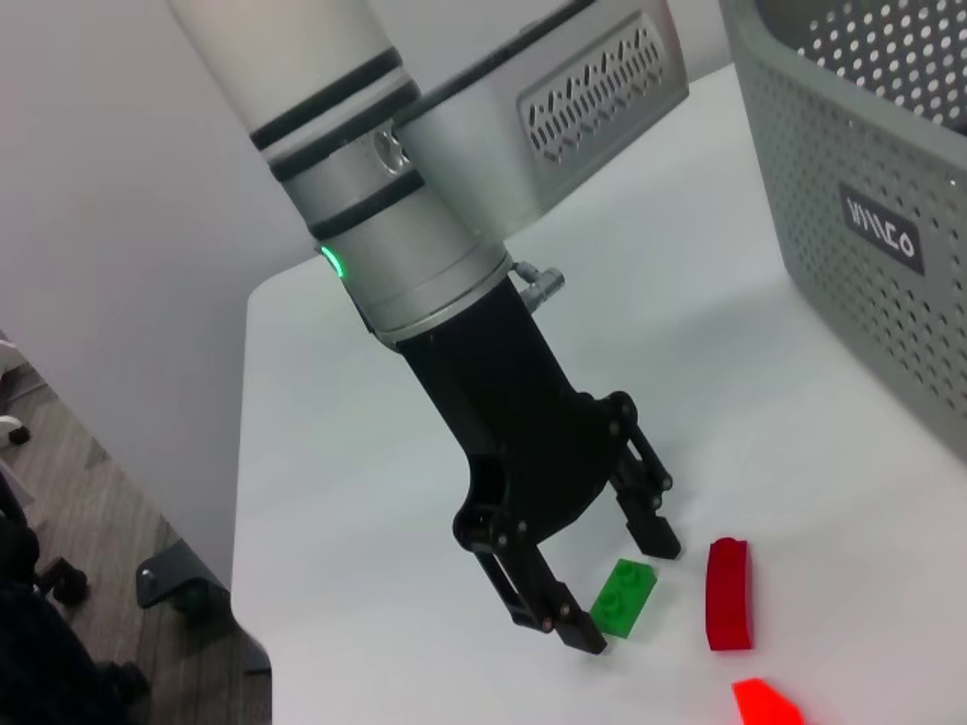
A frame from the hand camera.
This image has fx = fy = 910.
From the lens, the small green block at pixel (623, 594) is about 15 in away.
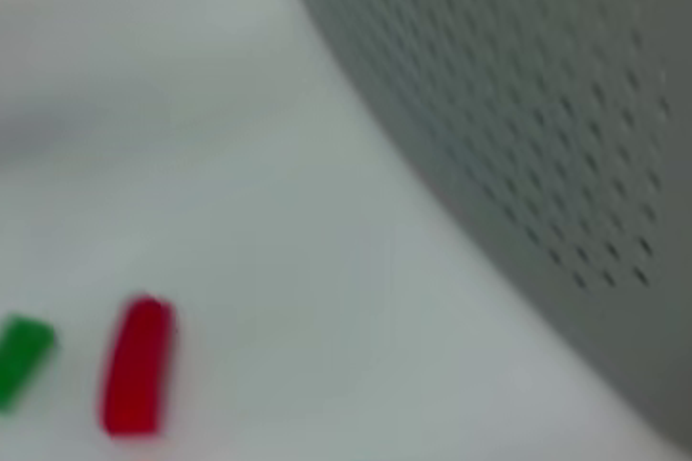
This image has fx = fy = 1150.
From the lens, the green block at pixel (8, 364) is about 14 in away.
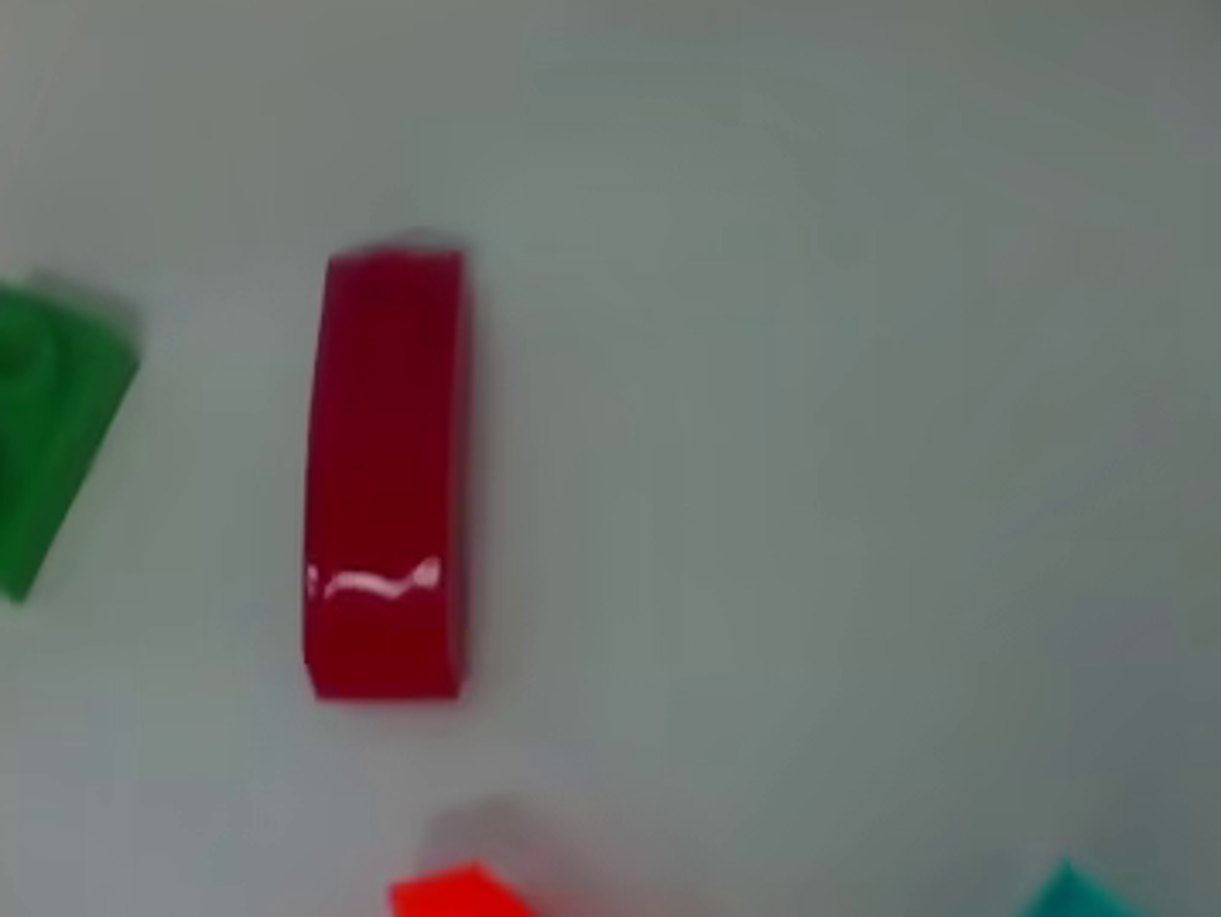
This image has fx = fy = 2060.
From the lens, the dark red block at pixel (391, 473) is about 9 in away.
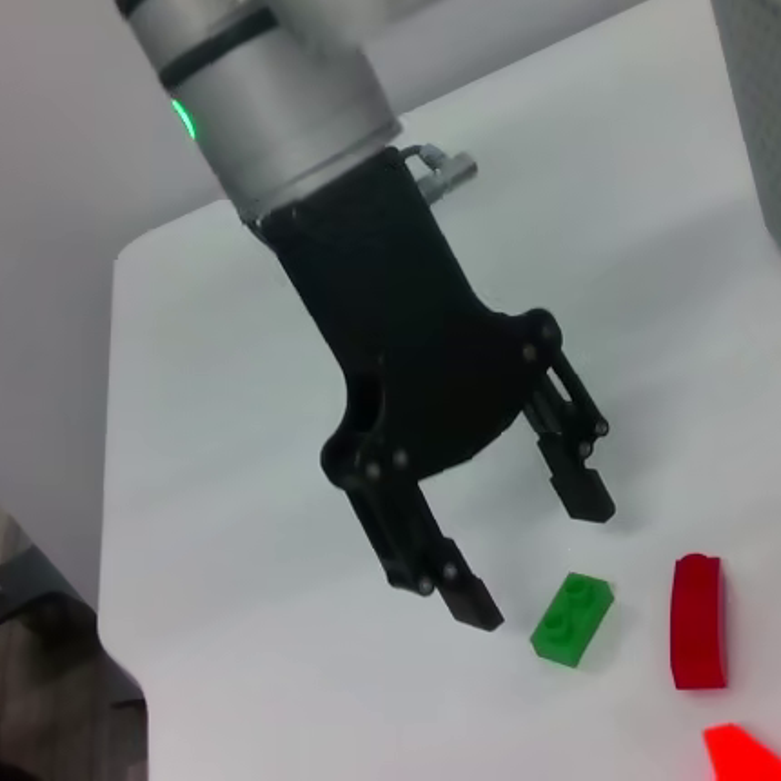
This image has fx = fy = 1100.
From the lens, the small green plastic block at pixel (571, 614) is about 15 in away.
